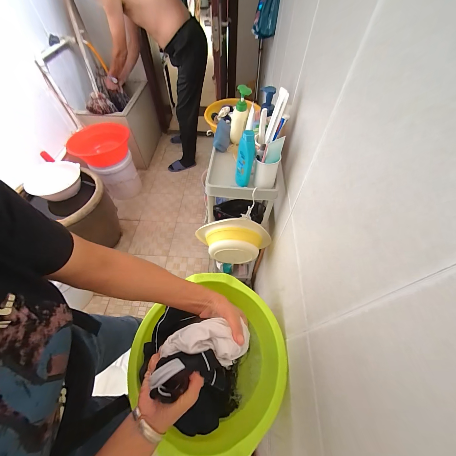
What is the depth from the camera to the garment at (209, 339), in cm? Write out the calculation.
Edges: (167, 337), (248, 349)
True size parallel to the image plane ≈ 14.9 cm
Apparent size = √((248 - 167)² + (349 - 337)²) = 82 px
Focal length ≈ 200 px
Distance from the camera = focal length × true size / apparent size = 200 × 14.9 / 82 = 36.3 cm
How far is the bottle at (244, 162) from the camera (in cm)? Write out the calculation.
Edges: (249, 130), (241, 187)
True size parallel to the image plane ≈ 16.8 cm
Apparent size = √((249 - 241)² + (187 - 130)²) = 58 px
Distance from the camera = focal length × true size / apparent size = 200 × 16.8 / 58 = 57.9 cm
